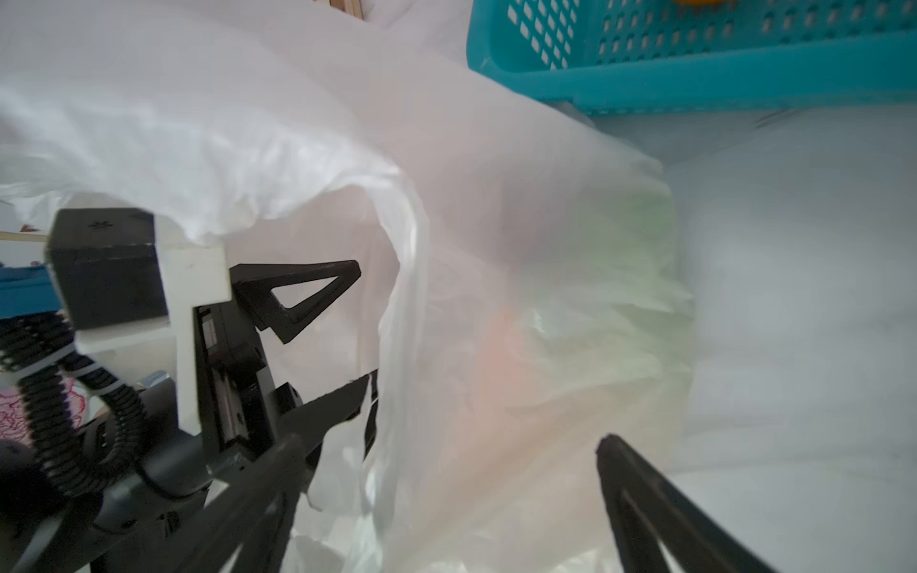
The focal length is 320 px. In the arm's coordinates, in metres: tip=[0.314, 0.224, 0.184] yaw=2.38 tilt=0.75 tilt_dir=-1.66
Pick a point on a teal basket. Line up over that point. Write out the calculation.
Teal basket: pixel (578, 37)
Spot straight below the gripper: (557, 362)
Gap right in the image ≈ 0.027 m
Gap up in the image ≈ 0.224 m
Image right, in the arm's axes = (cos(yaw), sin(yaw)) = (cos(2.38), sin(2.38)) = (-0.724, 0.690)
Image up, in the arm's axes = (-sin(yaw), cos(yaw)) = (-0.690, -0.724)
Move = gap right × image right + gap up × image up = 0.027 × (-0.724, 0.690) + 0.224 × (-0.690, -0.724) = (-0.174, -0.144) m
Goal = tip + move = (0.314, 0.224) + (-0.174, -0.144) = (0.140, 0.080) m
Length of the move = √((-0.174)² + (-0.144)²) = 0.226 m
Lined up before moving (within 0.02 m)? 0.226 ≥ 0.02, so no
